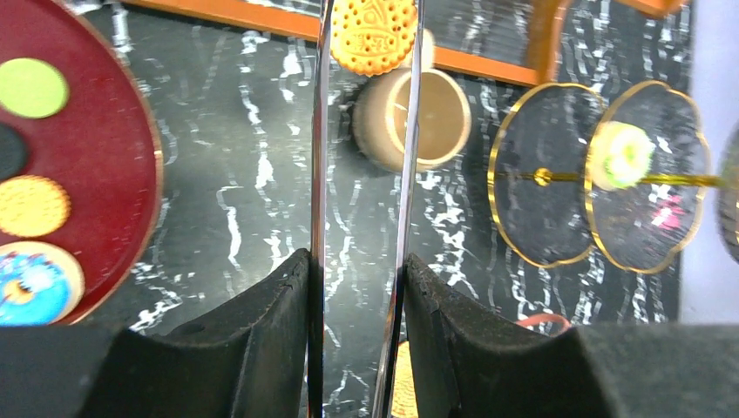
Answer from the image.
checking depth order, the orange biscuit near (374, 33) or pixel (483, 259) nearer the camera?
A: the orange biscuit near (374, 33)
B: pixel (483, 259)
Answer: A
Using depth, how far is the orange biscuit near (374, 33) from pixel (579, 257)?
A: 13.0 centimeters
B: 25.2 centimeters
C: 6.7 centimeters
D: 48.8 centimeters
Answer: D
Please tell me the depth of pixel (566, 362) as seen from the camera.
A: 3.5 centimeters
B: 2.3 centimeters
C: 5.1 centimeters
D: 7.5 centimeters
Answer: A
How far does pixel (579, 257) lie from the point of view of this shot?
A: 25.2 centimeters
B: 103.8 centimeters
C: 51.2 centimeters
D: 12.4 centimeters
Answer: C
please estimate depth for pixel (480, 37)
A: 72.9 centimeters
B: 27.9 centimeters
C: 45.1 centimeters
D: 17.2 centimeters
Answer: C
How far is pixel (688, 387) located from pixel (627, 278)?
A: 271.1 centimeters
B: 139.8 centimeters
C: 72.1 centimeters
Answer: C
